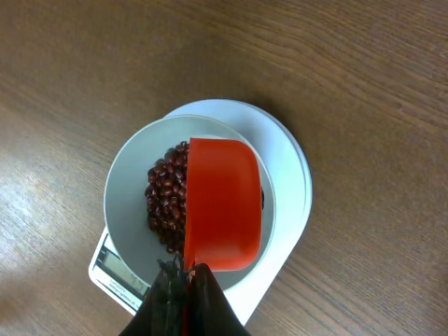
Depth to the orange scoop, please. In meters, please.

approximately 0.112 m

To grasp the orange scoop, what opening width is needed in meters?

approximately 0.029 m

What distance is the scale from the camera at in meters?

approximately 0.227 m

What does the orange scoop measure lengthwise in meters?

approximately 0.052 m

